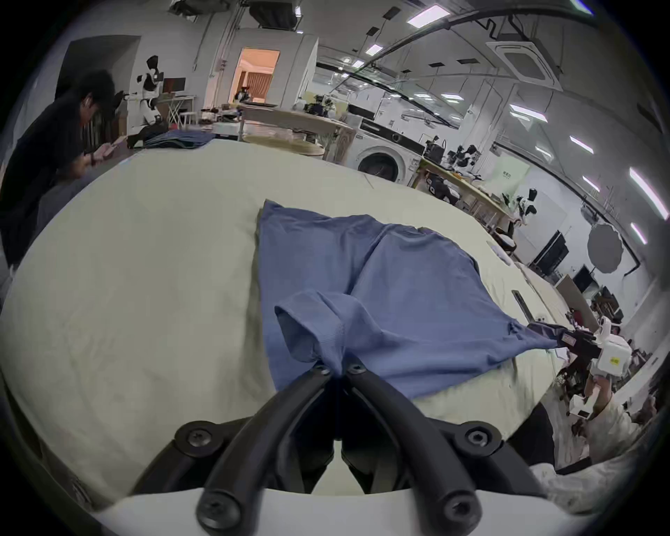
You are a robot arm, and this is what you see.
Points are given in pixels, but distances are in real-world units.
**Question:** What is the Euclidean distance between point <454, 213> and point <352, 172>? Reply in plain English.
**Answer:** Roughly 26.8 in in a straight line.

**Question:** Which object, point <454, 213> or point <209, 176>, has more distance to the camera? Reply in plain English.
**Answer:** Farther: point <454, 213>

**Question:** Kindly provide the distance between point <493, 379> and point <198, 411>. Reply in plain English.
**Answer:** That's roughly 18.7 in.

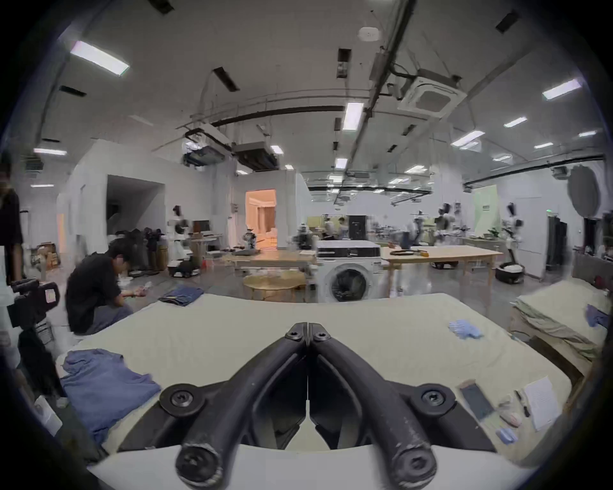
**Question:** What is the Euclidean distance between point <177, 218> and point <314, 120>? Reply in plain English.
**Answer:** Roughly 242.2 in in a straight line.

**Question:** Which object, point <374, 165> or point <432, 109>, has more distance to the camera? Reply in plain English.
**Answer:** Farther: point <374, 165>

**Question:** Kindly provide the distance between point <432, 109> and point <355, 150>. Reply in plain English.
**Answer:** That's roughly 146.4 in.

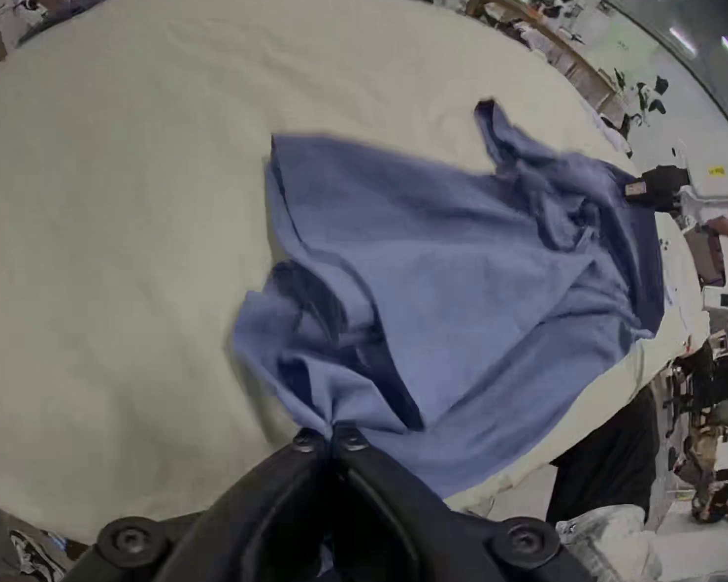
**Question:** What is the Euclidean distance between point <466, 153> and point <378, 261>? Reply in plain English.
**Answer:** Roughly 7.7 in in a straight line.

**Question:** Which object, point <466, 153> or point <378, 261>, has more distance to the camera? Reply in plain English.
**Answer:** Farther: point <466, 153>

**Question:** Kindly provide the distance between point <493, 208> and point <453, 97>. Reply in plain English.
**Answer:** That's roughly 8.1 in.

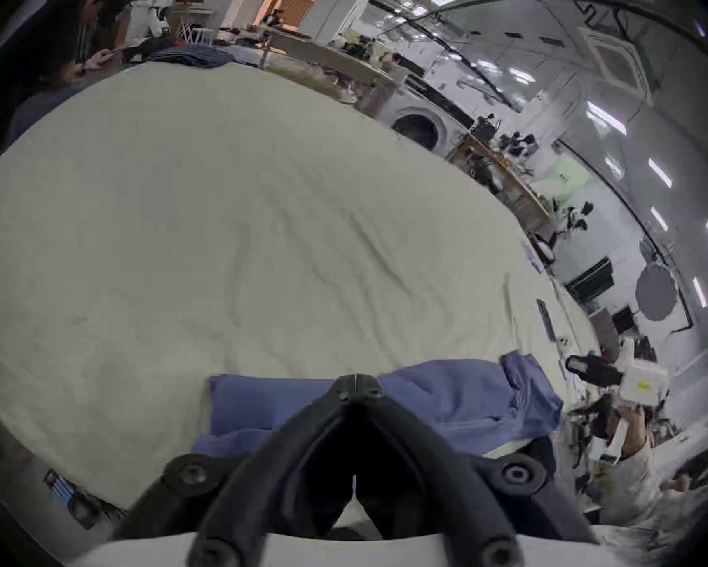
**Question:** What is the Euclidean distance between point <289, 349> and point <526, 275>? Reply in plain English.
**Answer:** Roughly 37.7 in in a straight line.

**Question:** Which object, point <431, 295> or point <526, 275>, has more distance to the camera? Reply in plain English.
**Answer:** Farther: point <526, 275>

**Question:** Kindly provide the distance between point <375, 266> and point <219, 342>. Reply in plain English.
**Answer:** That's roughly 9.7 in.

